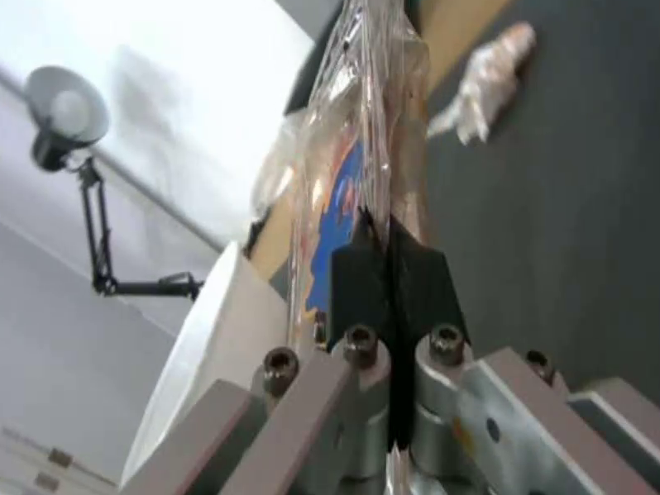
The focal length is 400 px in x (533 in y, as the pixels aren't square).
Prompt: How much distance separates the camera from the point at [616, 263]?
Response: about 17.2 centimeters

Prompt: Measure the point at [469, 458] to the point at [492, 85], straight line.
Response: about 23.5 centimeters

Prompt: The point at [90, 311] to the point at [622, 156], how far?
Response: about 132.3 centimeters

Prompt: How far away from the viewer does the point at [622, 156] sit?
Response: about 19.0 centimeters

Prompt: Does the point at [492, 85] appear closer to the camera than the point at [532, 323] in this picture? Return a boolean.
Response: false

Prompt: What distance separates the point at [90, 311] from the camera?
Response: about 119.7 centimeters

